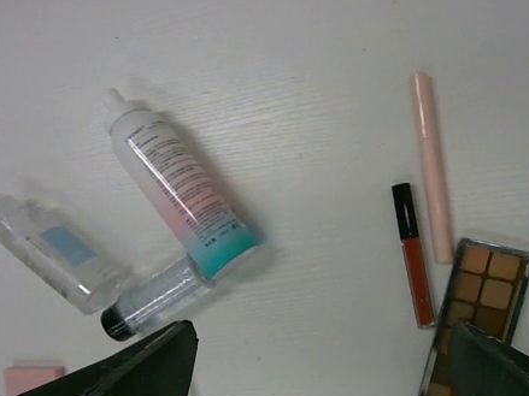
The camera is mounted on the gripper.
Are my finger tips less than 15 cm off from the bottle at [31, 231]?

no

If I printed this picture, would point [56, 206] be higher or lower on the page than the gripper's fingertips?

higher

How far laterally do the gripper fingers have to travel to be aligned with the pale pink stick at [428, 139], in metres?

0.073 right

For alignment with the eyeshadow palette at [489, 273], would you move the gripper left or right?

right

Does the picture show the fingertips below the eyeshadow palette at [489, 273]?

yes

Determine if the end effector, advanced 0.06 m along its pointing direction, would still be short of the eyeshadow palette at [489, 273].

yes

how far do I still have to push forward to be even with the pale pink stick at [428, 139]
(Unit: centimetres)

19.5

